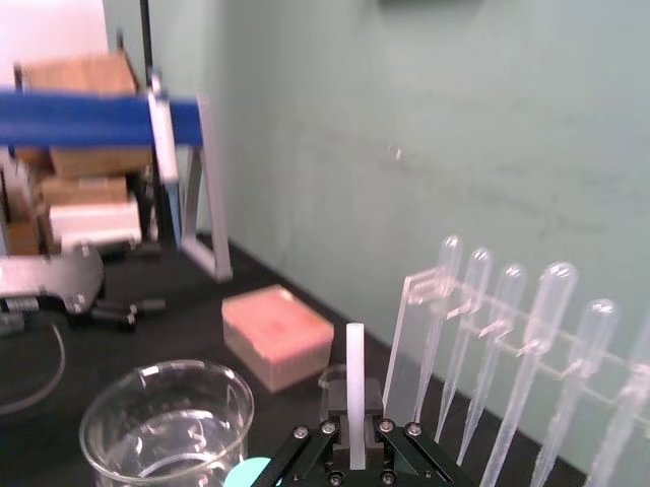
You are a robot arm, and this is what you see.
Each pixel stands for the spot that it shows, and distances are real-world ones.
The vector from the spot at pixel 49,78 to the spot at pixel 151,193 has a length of 52.7 centimeters.
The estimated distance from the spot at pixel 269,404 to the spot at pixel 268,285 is 26.2 centimeters.
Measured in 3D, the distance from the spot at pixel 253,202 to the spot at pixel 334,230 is 39.0 centimeters.
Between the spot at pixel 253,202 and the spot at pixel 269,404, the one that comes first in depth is the spot at pixel 269,404.
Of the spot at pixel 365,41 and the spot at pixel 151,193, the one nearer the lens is the spot at pixel 365,41.
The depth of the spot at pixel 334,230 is 98.2 centimeters.
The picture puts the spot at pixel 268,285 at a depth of 64.6 centimeters.
